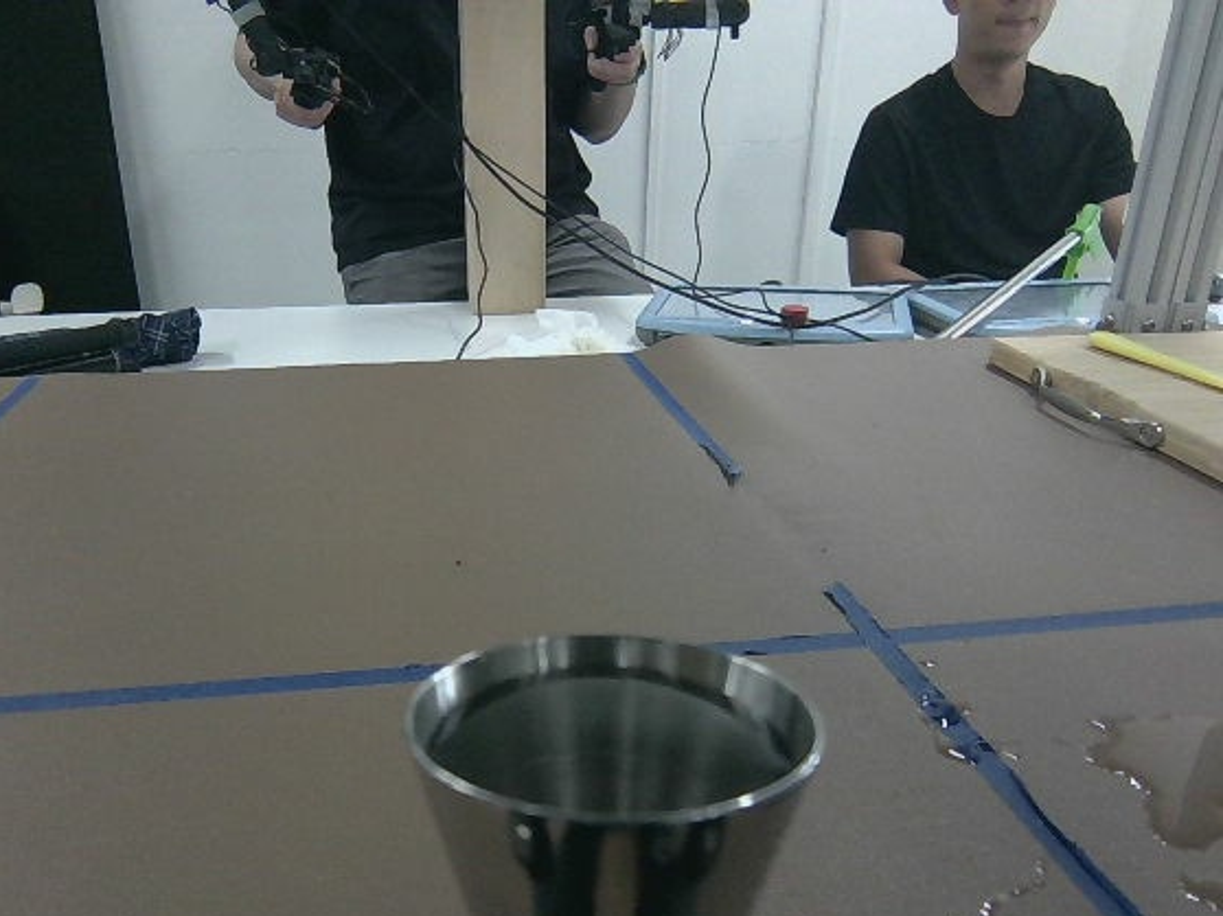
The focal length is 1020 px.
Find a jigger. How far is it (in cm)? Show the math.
Position in the image: (612, 860)
Edges: (443, 843), (776, 843)
Size in pixels = 776 − 443 = 333 px
True size ≈ 5.4 cm
Depth = focal length × true size / size in pixels = 1020 × 5.4 / 333 = 16.5 cm
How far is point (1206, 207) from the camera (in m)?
0.705
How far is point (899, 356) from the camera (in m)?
0.709
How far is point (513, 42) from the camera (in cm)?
118.9
